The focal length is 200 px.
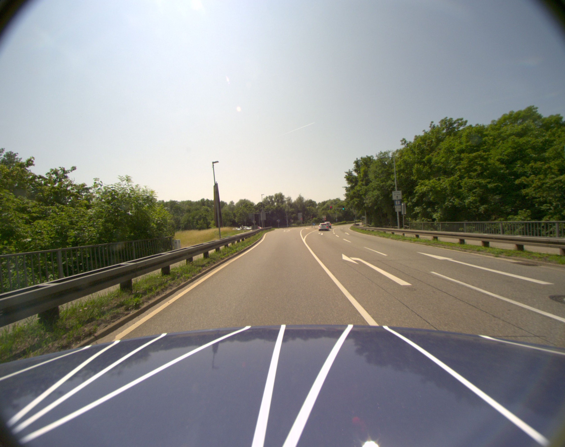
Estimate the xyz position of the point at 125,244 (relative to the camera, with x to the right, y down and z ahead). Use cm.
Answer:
(-632, 74, 792)

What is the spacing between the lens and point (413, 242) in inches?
537

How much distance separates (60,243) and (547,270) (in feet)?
51.3

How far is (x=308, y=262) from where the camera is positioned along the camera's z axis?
8.57m

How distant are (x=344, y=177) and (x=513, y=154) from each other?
2424 cm

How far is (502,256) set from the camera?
7650 millimetres

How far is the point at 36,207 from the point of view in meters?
8.39

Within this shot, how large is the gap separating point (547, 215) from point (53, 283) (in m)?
24.0

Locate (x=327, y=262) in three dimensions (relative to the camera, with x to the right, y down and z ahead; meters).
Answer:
(1.86, 1.55, 8.38)

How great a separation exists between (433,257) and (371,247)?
4148mm

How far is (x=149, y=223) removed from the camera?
9275 mm

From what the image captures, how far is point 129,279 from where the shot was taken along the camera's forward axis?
396 centimetres

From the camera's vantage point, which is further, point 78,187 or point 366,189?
point 366,189

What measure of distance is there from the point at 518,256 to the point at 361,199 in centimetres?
2706

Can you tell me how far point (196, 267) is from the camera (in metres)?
6.89

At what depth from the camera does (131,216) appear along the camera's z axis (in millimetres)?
8621

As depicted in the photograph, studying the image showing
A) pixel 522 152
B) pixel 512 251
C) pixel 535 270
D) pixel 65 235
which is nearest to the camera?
pixel 535 270

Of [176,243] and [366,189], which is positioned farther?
[366,189]

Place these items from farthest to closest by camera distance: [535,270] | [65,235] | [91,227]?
[91,227] → [65,235] → [535,270]

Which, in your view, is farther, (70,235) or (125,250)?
(125,250)

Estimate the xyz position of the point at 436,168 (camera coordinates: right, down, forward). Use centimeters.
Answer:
(1597, -595, 2077)

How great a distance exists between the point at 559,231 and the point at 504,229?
2100 millimetres

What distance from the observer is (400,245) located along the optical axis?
43.9 feet
